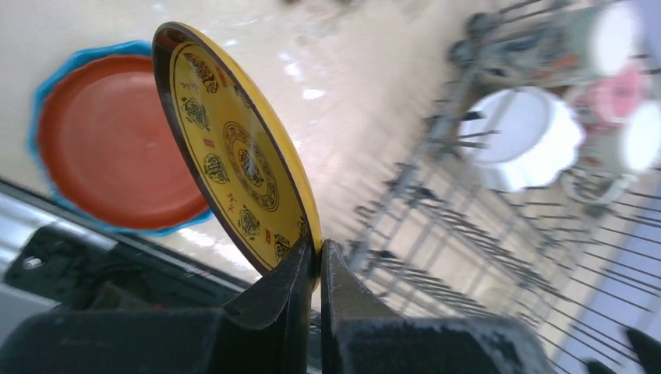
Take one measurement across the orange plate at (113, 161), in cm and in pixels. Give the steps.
Actual size ≈ 16.5 cm
Edges: (80, 67), (142, 229)
Size in pixels = sqrt((142 - 80)^2 + (229 - 67)^2) = 173 px
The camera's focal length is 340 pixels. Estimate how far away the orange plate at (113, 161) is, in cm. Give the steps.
Distance from the camera = focal length * actual size / size in pixels = 340 * 16.5 / 173 = 32.4 cm
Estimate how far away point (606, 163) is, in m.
0.461
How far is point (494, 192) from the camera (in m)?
0.563
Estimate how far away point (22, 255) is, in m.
0.332
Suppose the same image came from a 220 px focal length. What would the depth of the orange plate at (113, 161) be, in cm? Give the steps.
Distance from the camera = focal length * actual size / size in pixels = 220 * 16.5 / 173 = 21.0 cm
